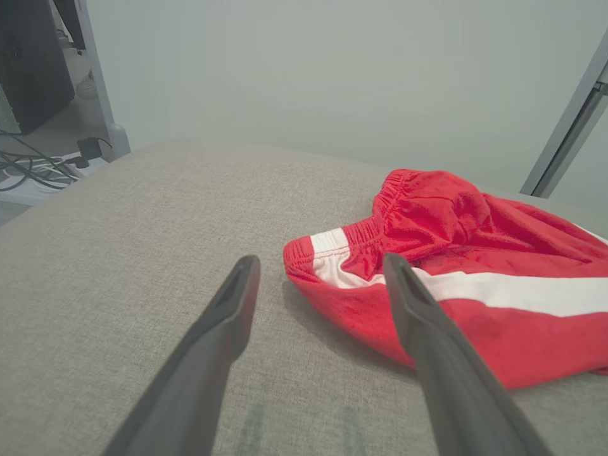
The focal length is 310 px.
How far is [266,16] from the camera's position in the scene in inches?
21.81

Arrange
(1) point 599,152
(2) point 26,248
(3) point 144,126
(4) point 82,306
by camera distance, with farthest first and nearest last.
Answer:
1. (3) point 144,126
2. (1) point 599,152
3. (2) point 26,248
4. (4) point 82,306

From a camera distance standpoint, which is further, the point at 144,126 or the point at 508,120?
the point at 144,126

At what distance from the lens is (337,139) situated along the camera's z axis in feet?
2.192

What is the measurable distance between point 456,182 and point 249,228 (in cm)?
17.3

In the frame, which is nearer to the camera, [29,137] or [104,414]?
[104,414]

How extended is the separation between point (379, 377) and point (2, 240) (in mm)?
310

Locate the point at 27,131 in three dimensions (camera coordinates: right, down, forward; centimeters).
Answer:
(-102.8, -36.0, 119.1)

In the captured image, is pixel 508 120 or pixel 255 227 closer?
pixel 255 227

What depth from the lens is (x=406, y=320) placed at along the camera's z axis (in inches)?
3.15

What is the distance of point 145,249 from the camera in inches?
9.91

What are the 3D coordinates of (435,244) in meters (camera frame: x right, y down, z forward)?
(0.091, 0.012, 0.214)

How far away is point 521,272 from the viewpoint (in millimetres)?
221

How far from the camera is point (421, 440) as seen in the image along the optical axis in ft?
0.500

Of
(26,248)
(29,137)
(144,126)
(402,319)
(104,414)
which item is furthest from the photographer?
(29,137)

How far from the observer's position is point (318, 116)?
2.123 feet

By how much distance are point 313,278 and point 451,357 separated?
0.123 meters

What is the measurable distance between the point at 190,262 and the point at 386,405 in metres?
0.164

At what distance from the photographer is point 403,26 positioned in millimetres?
525

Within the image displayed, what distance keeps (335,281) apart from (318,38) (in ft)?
1.754

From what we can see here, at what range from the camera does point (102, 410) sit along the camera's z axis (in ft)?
0.531

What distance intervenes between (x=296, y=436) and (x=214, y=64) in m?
0.656

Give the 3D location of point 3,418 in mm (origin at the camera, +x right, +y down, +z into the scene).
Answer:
(-149, 94, 157)
